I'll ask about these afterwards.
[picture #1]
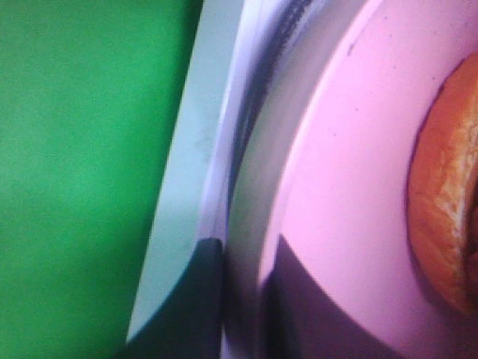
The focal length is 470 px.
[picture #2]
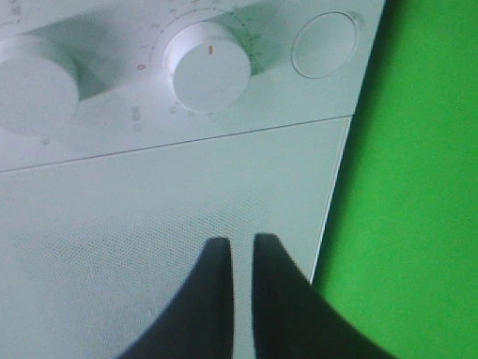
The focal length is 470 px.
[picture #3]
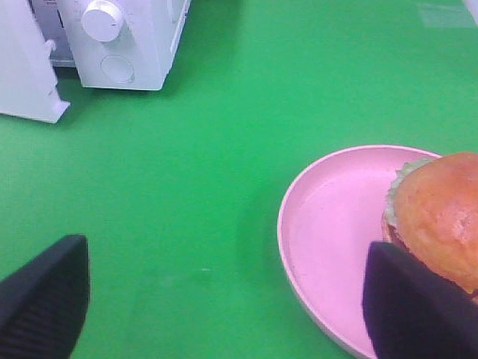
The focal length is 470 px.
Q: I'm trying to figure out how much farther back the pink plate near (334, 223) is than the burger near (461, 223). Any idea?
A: 0.099 m
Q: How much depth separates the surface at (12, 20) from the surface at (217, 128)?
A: 0.090 m
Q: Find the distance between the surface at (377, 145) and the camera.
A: 0.449 m
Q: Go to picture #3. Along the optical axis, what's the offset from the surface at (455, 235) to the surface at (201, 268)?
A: 0.075 m
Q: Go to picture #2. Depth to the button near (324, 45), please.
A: 0.220 m
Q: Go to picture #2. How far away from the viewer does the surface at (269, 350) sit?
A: 0.097 m
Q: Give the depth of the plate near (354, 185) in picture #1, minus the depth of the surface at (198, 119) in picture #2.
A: -0.078 m
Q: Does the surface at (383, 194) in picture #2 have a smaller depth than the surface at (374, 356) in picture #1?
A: No
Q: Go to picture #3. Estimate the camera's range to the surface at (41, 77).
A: 0.454 m
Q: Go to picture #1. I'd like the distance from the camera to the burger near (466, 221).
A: 0.157 m
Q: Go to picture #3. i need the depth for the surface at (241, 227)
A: 0.417 m
